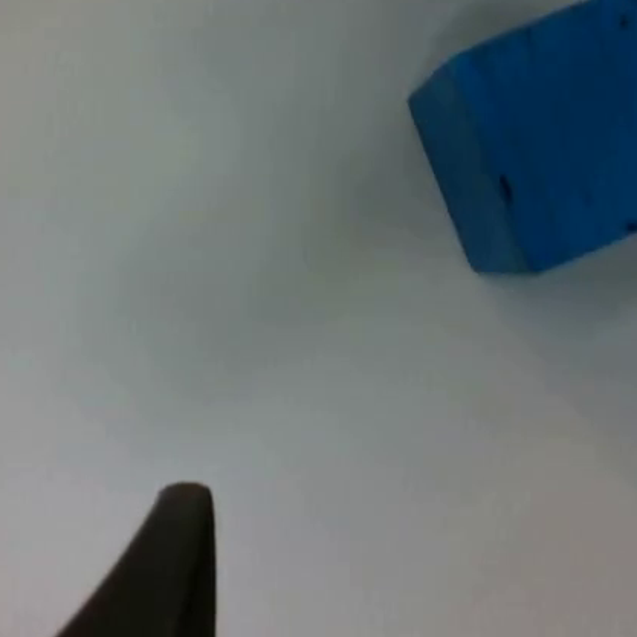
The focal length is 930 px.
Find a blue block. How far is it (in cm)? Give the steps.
Position in the image: (569, 130)
Opposite edges: (526, 26), (615, 240)
Span in pixels = sqrt((615 - 526)**2 + (240 - 26)**2) = 232 px
Actual span ~ 5.0 cm
Distance = focal length * actual span / span in pixels = 930 * 5.0 / 232 = 20.0 cm
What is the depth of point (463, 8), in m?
0.253
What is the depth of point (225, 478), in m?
0.251
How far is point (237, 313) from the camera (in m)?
0.251
